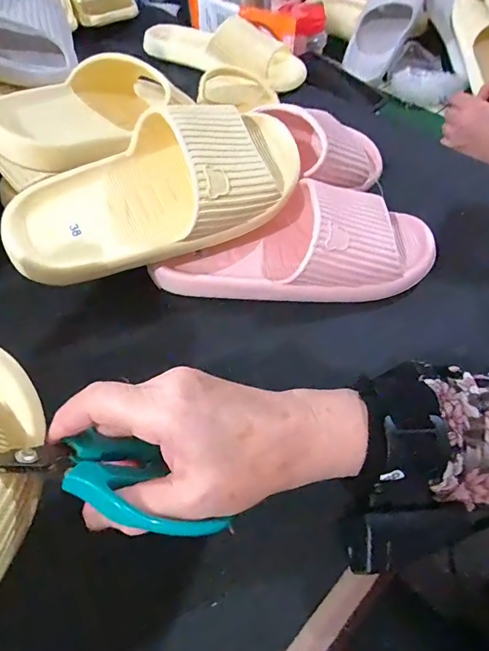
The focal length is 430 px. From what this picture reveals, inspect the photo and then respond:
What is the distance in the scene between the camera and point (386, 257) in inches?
14.07

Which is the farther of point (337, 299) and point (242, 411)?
point (337, 299)

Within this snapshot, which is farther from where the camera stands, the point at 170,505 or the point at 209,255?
the point at 209,255

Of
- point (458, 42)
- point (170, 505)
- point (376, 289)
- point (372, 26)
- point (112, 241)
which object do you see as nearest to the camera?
point (170, 505)

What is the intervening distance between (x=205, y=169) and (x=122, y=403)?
0.192 metres

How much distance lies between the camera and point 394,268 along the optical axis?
361 mm

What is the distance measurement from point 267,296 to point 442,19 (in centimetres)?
92.5

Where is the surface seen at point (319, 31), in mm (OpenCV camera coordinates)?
(135, -534, 775)

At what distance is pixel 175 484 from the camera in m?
0.199

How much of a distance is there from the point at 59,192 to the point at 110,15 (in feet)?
1.809

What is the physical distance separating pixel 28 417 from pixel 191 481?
3.37 inches

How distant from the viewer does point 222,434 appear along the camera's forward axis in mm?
199

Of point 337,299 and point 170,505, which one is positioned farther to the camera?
point 337,299

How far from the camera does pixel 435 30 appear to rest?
93.3cm

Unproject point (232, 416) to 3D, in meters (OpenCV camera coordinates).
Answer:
(-0.006, 0.044, 0.205)

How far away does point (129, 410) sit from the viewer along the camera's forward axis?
0.198 meters

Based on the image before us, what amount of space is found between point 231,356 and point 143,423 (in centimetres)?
18.7

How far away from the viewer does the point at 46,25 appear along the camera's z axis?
16.66 inches

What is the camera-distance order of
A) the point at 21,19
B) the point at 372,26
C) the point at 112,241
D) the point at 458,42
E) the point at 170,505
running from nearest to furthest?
the point at 170,505 → the point at 112,241 → the point at 21,19 → the point at 458,42 → the point at 372,26

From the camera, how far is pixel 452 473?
9.35 inches

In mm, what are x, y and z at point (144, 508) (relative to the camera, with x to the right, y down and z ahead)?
(-45, 82, 192)

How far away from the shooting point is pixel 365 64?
94.6 cm

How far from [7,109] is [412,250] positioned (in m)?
0.368
